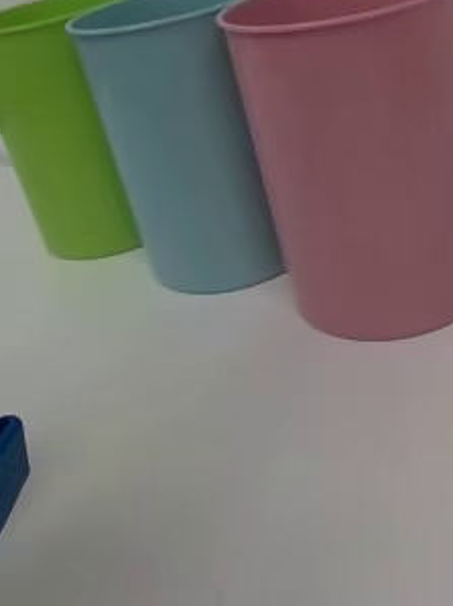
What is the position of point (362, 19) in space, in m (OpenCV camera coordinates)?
(0.074, -0.156, 0.421)

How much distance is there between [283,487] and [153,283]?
0.947 ft

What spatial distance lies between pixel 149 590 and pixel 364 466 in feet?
0.421

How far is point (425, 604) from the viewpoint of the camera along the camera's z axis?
368 mm

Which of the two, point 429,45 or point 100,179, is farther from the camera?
point 100,179

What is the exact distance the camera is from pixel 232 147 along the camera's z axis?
58.9 centimetres

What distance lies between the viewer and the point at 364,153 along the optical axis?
1.550 feet

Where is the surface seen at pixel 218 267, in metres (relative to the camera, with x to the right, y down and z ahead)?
(-0.005, -0.029, 0.641)

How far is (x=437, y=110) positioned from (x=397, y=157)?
0.124 feet

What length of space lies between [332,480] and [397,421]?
5.7cm

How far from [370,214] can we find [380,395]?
0.113 meters

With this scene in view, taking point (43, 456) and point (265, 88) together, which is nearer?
point (265, 88)

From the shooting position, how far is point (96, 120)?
69.7cm

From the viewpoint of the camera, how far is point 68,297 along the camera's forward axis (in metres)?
0.716

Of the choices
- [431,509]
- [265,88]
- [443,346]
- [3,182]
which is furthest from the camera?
[3,182]

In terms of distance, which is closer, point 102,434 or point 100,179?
point 102,434

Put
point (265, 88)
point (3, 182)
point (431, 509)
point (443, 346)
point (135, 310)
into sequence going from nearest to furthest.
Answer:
point (431, 509) < point (265, 88) < point (443, 346) < point (135, 310) < point (3, 182)

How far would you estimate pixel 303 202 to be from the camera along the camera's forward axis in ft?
1.677

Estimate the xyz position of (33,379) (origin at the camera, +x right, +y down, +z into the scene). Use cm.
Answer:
(-13.9, 5.3, 61.3)

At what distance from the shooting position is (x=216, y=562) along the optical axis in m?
0.422

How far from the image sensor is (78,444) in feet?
1.752

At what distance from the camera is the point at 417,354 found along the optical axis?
1.721 ft

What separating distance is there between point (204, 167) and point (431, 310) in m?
0.197
